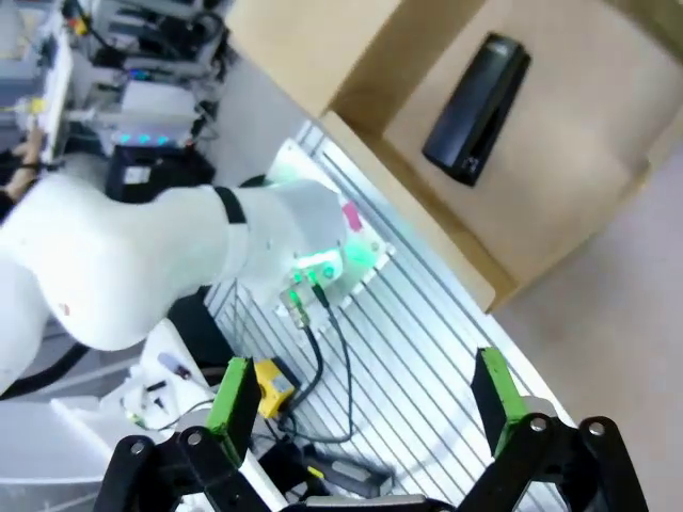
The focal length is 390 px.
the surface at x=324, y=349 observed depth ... 600 mm
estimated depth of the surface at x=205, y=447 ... 87 mm
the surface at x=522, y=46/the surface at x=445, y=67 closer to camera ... The surface at x=522, y=46
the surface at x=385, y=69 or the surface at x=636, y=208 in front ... The surface at x=636, y=208
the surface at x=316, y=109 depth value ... 267 mm
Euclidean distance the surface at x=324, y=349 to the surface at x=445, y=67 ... 446 mm
